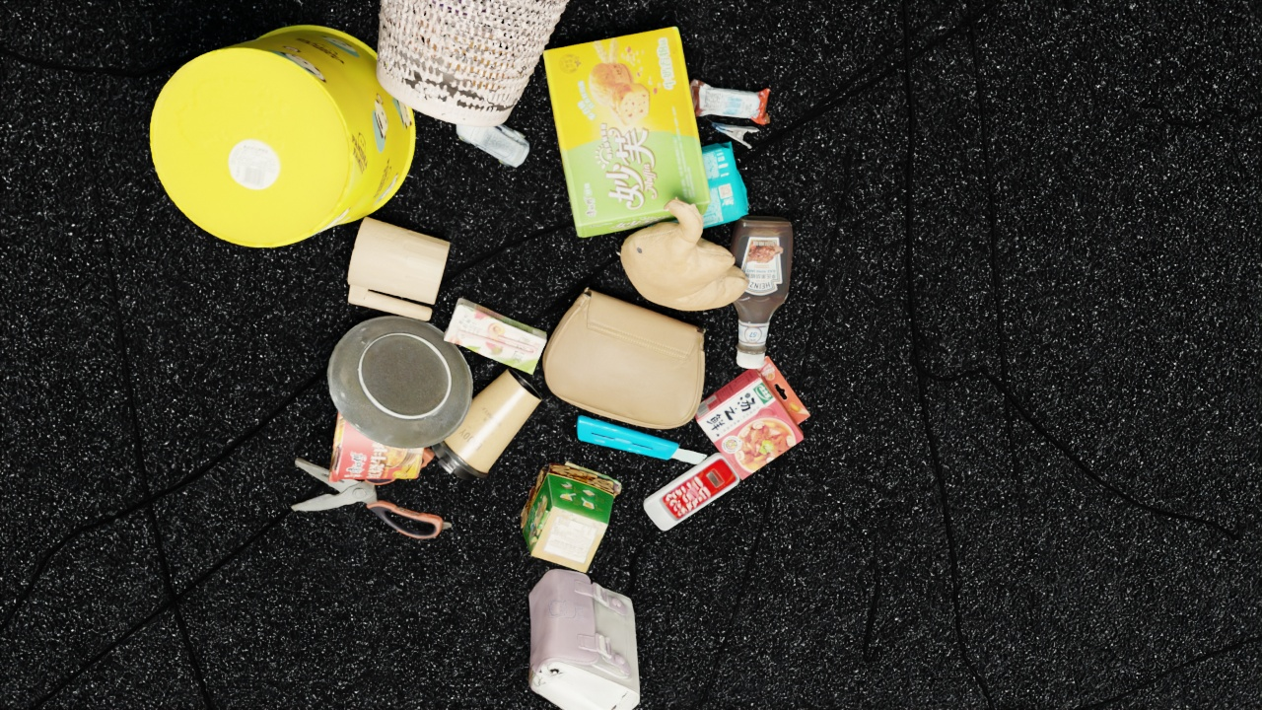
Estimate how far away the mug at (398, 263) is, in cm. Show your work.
Opposite edges: (350, 257), (441, 282)
Physical size across the line of sight ≈ 11.4 cm
Apparent size = sqrt((441 - 350)^2 + (282 - 257)^2) = 94 px
Focal length ≈ 900 px
Depth = focal length * physical size / apparent size = 900 * 11.4 / 94 = 109.1 cm
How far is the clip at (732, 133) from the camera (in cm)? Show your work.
Opposite edges: (711, 126), (758, 131)
Physical size across the line of sight ≈ 5.8 cm
Apparent size = sqrt((758 - 711)^2 + (131 - 126)^2) = 47 px
Depth = focal length * physical size / apparent size = 900 * 5.8 / 47 = 111.1 cm
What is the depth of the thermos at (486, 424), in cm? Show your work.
Opposite edges: (528, 381), (449, 473)
Physical size across the line of sight ≈ 15.7 cm
Apparent size = sqrt((528 - 449)^2 + (473 - 381)^2) = 121 px
Depth = focal length * physical size / apparent size = 900 * 15.7 / 121 = 116.8 cm
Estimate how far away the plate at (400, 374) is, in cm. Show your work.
Opposite edges: (328, 381), (472, 381)
Physical size across the line of sight ≈ 17.7 cm
Apparent size = 472 - 328 = 144 px
Depth = focal length * physical size / apparent size = 900 * 17.7 / 144 = 110.6 cm
